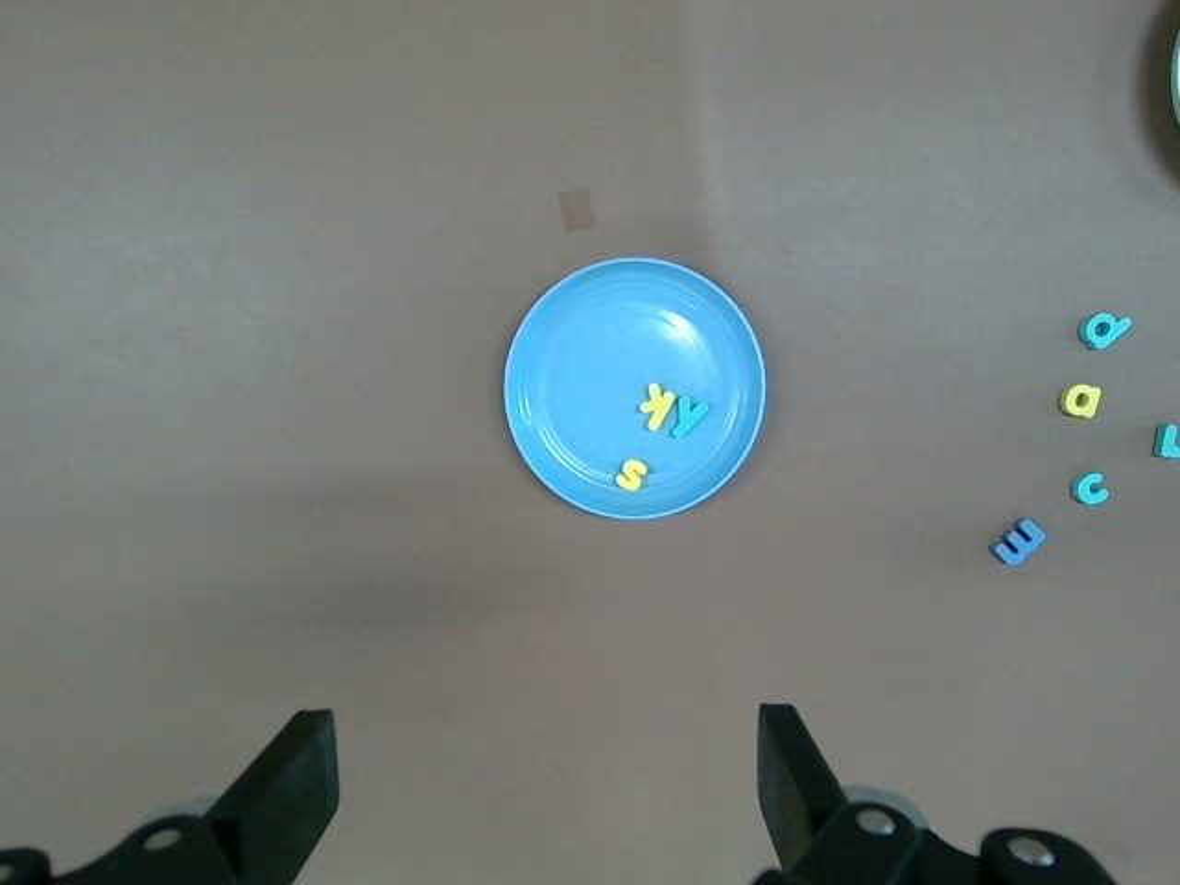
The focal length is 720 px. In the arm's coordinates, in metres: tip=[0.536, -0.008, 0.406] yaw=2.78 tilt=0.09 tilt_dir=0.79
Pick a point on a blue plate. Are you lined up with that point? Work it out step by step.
Blue plate: pixel (629, 323)
Going straight down, the gripper lands at: (601, 444)
Offset right in the image ≈ 0.023 m
Offset up in the image ≈ 0.093 m
Image right, in the arm's axes = (cos(yaw), sin(yaw)) = (cos(2.78), sin(2.78)) = (-0.935, 0.354)
Image up, in the arm's axes = (-sin(yaw), cos(yaw)) = (-0.354, -0.935)
Move = offset right × image right + offset up × image up = 0.023 × (-0.935, 0.354) + 0.093 × (-0.354, -0.935) = (-0.054, -0.079) m
Goal = tip + move = (0.536, -0.008) + (-0.054, -0.079) = (0.482, -0.087) m
Distance to move = √((-0.054)² + (-0.079)²) = 0.096 m
Lined up (within 0.02 m)? 0.096 ≥ 0.02, so no
